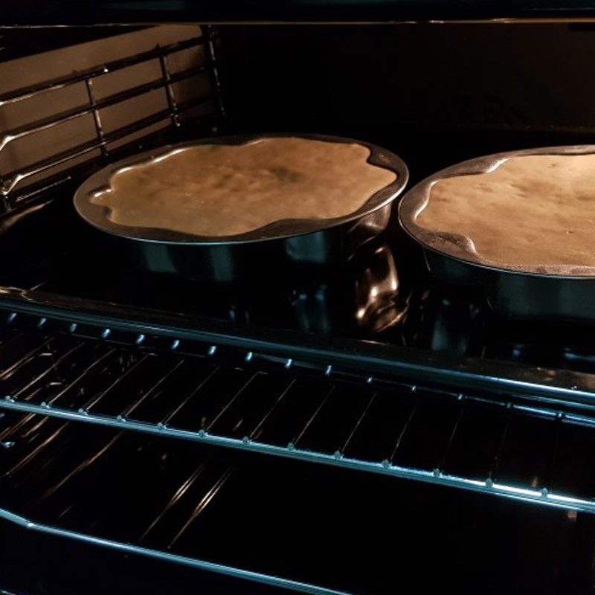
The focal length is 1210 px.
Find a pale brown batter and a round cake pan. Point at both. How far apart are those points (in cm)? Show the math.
Pale brown batter: pixel (245, 187), depth ≈ 92.4 cm
Round cake pan: pixel (248, 243), depth ≈ 80.8 cm
Difference in the image plane ≈ 4.9 cm
Depth difference = 92.4 - 80.8 = 11.6 cm
Distance = √(difference in the image plane² + depth difference²) = √(4.9² + 11.6²) = 12.6 cm
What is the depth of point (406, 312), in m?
0.814
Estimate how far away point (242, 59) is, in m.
1.142
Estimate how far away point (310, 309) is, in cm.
82.9
